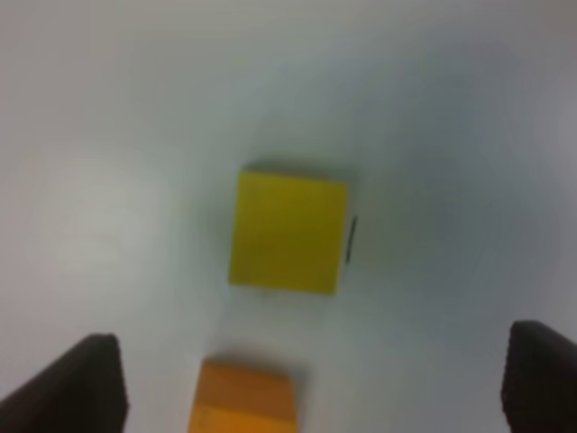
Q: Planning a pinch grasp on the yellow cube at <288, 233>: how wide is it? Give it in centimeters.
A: 3.9cm
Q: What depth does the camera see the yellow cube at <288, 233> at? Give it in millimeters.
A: 192mm
